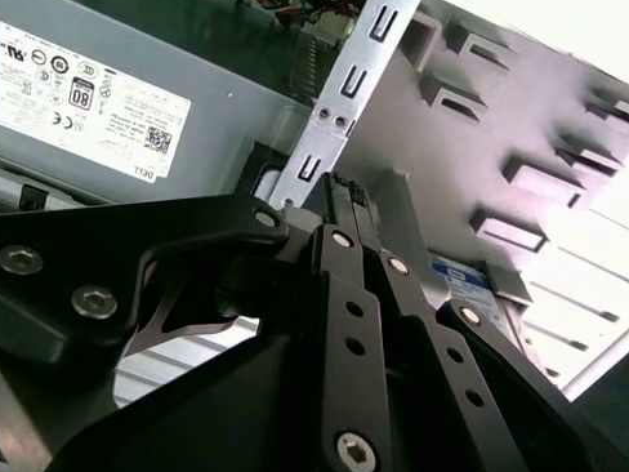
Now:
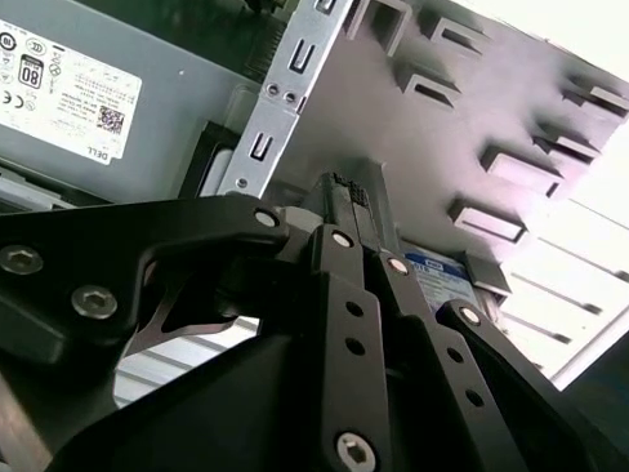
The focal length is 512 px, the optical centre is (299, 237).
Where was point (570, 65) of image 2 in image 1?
[593, 78]
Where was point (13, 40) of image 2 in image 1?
[66, 63]
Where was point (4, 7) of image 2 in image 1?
[57, 31]
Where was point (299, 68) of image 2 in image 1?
[350, 93]
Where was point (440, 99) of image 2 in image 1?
[465, 113]
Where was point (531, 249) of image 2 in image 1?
[551, 258]
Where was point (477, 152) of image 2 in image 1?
[500, 164]
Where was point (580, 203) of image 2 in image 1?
[601, 213]
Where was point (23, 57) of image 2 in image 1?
[75, 80]
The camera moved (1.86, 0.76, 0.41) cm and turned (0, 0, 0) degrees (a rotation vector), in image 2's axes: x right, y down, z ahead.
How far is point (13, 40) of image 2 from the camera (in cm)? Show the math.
In image 1: (66, 63)
Lens distortion: small
With the camera's turn undone = (66, 63) rotated by (0, 0, 0) degrees = (66, 63)
Shift in x = 66 − 13 = 53 px
Pixels from centre = 66 − 299 = -233 px
Depth = (focal length × move right − pixels from centre × move ahead) ÷ shift = (512 × 1.86 − (-233) × 0.41) ÷ 53 = (952.32 − (-95.53)) ÷ 53 = 1047.85 ÷ 53 = 19.8 cm
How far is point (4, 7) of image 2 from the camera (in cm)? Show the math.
In image 1: (57, 31)
Lens distortion: small
With the camera's turn undone = (57, 31) rotated by (0, 0, 0) degrees = (57, 31)
Shift in x = 57 − 4 = 53 px
Pixels from centre = 57 − 299 = -242 px
Depth = (focal length × move right − pixels from centre × move ahead) ÷ shift = (512 × 1.86 − (-242) × 0.41) ÷ 53 = (952.32 − (-99.22)) ÷ 53 = 1051.54 ÷ 53 = 19.8 cm
